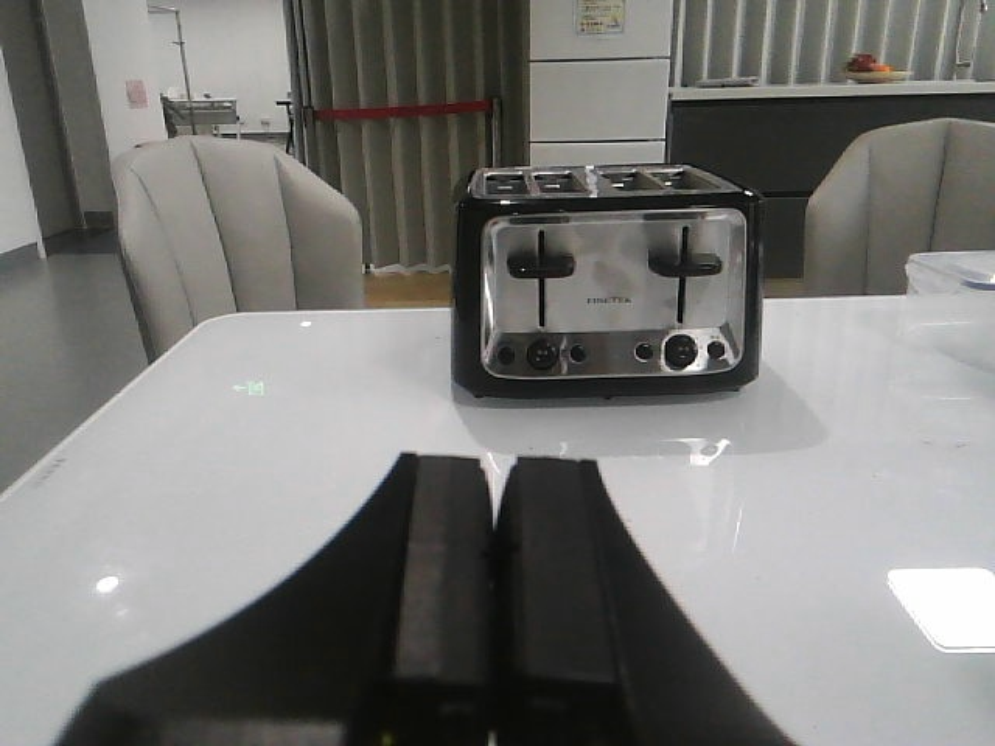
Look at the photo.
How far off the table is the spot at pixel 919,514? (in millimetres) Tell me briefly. Its height is 0mm.
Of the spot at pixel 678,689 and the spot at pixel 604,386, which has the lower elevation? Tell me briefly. It's the spot at pixel 604,386.
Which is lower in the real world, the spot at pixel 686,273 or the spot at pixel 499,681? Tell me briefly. The spot at pixel 686,273 is lower.
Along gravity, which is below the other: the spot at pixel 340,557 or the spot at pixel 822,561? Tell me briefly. The spot at pixel 822,561 is lower.
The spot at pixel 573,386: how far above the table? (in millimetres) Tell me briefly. Its height is 17mm.
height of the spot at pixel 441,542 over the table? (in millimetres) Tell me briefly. It's 211mm up.
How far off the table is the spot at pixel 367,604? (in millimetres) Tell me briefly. It's 214mm up.
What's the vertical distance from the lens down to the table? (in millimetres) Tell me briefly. The camera is at 265mm.
